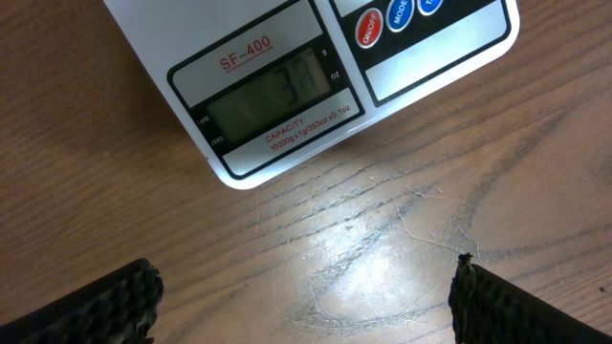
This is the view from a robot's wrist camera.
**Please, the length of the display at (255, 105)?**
roughly 2.0 in

